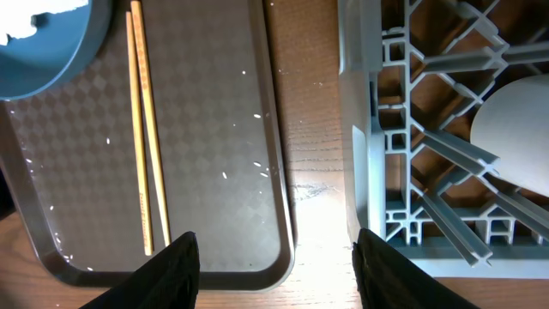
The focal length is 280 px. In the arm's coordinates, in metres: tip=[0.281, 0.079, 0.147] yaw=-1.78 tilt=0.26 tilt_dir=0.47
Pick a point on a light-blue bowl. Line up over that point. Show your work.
Light-blue bowl: pixel (45, 58)
Where the gripper would land: (303, 153)
Offset right in the image: about -0.247 m
Offset up in the image: about 0.084 m
Image right, in the arm's axes = (cos(yaw), sin(yaw)) = (cos(-1.78), sin(-1.78)) = (-0.208, -0.978)
Image up, in the arm's axes = (-sin(yaw), cos(yaw)) = (0.978, -0.208)
Move = offset right * image right + offset up * image up = -0.247 * (-0.208, -0.978) + 0.084 * (0.978, -0.208) = (0.134, 0.224) m
New position = tip + move = (0.281, 0.079) + (0.134, 0.224) = (0.415, 0.303) m
Distance to move = sqrt(0.134^2 + 0.224^2) = 0.261 m
Lined up before moving (within 0.02 m)? 0.261 >= 0.02, so no
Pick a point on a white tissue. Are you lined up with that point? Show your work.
White tissue: pixel (14, 21)
Where the gripper would land: (303, 153)
Offset right in the image: about -0.253 m
Offset up in the image: about 0.113 m
Image right, in the arm's axes = (cos(yaw), sin(yaw)) = (cos(-1.78), sin(-1.78)) = (-0.208, -0.978)
Image up, in the arm's axes = (-sin(yaw), cos(yaw)) = (0.978, -0.208)
Move = offset right * image right + offset up * image up = -0.253 * (-0.208, -0.978) + 0.113 * (0.978, -0.208) = (0.163, 0.224) m
New position = tip + move = (0.281, 0.079) + (0.163, 0.224) = (0.444, 0.303) m
Distance to move = sqrt(0.163^2 + 0.224^2) = 0.277 m
Lined up (within 0.02 m)? 0.277 >= 0.02, so no
